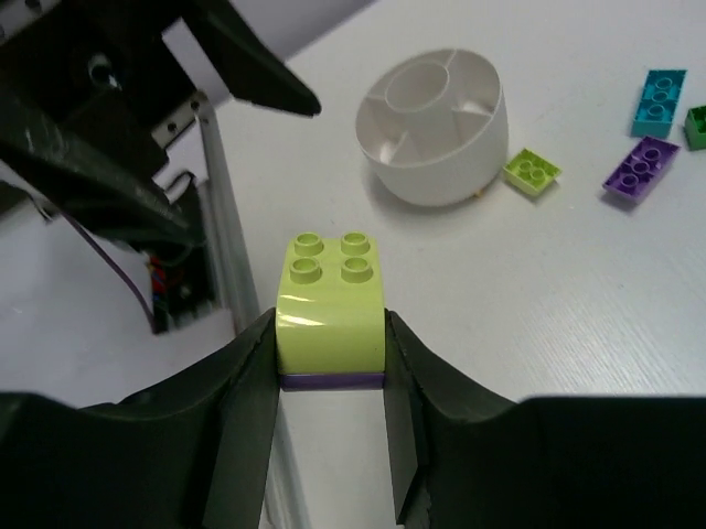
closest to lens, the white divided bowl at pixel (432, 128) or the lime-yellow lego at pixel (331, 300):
The lime-yellow lego
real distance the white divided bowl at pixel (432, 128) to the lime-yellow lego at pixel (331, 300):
12 inches
